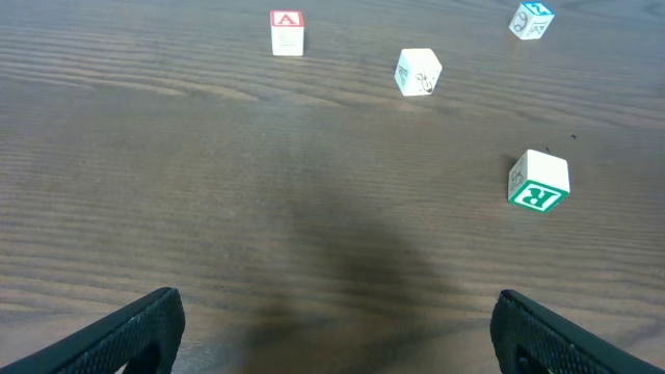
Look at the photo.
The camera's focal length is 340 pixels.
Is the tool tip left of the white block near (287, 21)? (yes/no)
no

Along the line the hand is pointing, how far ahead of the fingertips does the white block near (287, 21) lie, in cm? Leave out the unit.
27.7

